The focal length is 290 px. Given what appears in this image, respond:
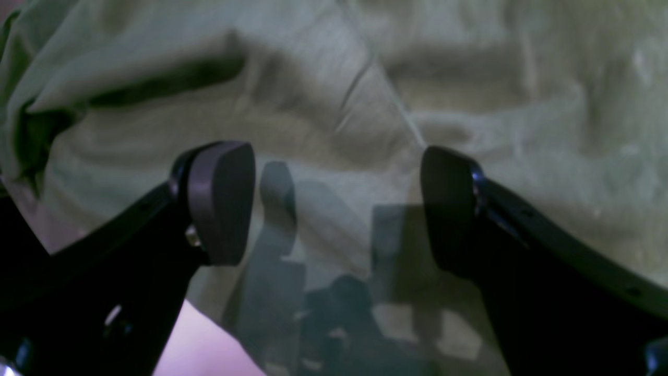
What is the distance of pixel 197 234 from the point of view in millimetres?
74

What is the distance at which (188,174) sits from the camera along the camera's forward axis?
2.81 inches

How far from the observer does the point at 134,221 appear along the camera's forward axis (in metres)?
0.06
